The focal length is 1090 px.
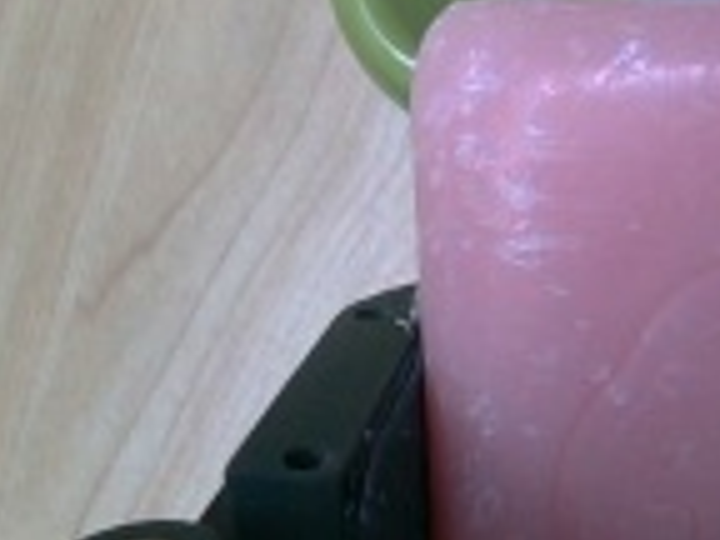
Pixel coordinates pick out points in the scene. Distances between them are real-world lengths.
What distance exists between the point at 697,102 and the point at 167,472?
0.480ft

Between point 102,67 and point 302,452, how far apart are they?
0.129m

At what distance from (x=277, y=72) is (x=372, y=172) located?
0.021 metres

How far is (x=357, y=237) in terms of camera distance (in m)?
0.180

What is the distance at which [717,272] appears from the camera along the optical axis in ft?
0.224

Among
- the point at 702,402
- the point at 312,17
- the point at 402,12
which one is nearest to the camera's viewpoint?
the point at 702,402

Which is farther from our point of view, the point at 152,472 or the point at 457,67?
the point at 152,472

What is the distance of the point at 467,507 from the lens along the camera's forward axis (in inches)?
3.07

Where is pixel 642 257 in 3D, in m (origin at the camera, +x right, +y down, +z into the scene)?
(0.018, -0.001, 0.070)

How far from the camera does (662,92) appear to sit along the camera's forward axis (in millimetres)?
69

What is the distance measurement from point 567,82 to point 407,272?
0.109m

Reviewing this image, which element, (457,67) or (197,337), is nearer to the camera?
(457,67)

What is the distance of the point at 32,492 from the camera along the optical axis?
205 mm

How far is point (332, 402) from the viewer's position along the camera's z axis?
3.07 inches

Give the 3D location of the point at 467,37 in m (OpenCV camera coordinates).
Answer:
(0.007, -0.016, 0.074)

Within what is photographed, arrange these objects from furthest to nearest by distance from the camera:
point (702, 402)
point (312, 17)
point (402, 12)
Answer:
point (312, 17) → point (402, 12) → point (702, 402)

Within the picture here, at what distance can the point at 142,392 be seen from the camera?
0.195 m

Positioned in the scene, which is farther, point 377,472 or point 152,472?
point 152,472

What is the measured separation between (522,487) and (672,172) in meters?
0.024

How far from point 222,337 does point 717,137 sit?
131 millimetres

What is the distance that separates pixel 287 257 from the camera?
0.184 m

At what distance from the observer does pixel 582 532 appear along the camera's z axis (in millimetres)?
74

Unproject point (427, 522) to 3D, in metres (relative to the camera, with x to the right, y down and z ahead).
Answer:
(0.005, 0.019, 0.082)
